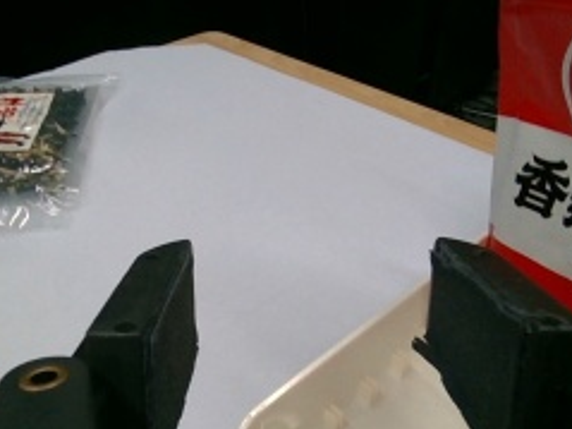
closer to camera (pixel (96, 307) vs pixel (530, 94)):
pixel (530, 94)
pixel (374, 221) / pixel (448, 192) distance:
2.8 inches
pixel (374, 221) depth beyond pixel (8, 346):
3.7 inches
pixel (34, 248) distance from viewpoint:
14.3 inches
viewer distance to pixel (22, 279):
13.3 inches
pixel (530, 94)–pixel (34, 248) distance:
12.7 inches
